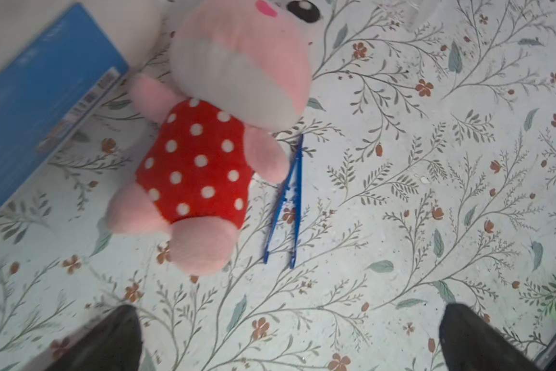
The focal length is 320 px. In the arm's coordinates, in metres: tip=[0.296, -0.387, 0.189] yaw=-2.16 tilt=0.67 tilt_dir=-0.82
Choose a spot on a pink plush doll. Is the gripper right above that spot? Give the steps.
Pink plush doll: at (221, 133)
Where the gripper would land: (254, 245)
Gap right in the picture ≈ -0.027 m
Gap up in the picture ≈ 0.077 m
Picture right, in the arm's axes = (cos(yaw), sin(yaw)) = (cos(-2.16), sin(-2.16)) = (-0.556, -0.831)
Picture up, in the arm's axes = (-sin(yaw), cos(yaw)) = (0.831, -0.556)
Move = gap right * picture right + gap up * picture up = -0.027 * (-0.556, -0.831) + 0.077 * (0.831, -0.556) = (0.079, -0.020) m
New position = tip + move = (0.296, -0.387) + (0.079, -0.020) = (0.375, -0.407) m
Length of the move = sqrt(0.079^2 + (-0.020)^2) = 0.081 m
Lined up (within 0.02 m)? 0.081 >= 0.02, so no
